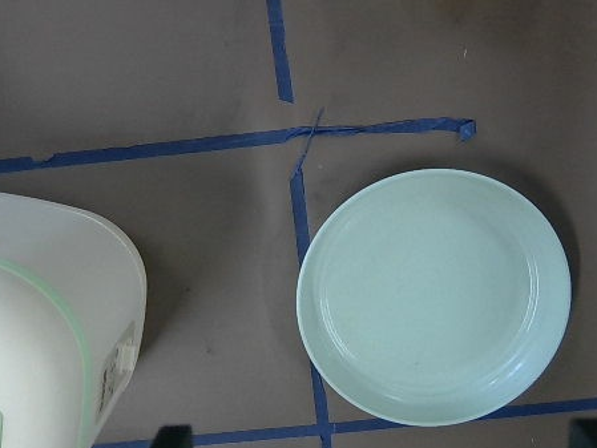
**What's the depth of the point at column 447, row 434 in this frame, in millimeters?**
Roughly 500 mm from the viewpoint.

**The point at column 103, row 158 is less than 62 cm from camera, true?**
yes

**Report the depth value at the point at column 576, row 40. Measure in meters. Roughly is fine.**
The camera is 0.41 m from the point at column 576, row 40.

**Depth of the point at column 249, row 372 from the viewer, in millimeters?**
496 mm, roughly.

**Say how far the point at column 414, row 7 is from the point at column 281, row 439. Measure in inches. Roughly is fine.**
14 in

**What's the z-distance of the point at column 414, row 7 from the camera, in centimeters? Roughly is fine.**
42 cm, roughly.

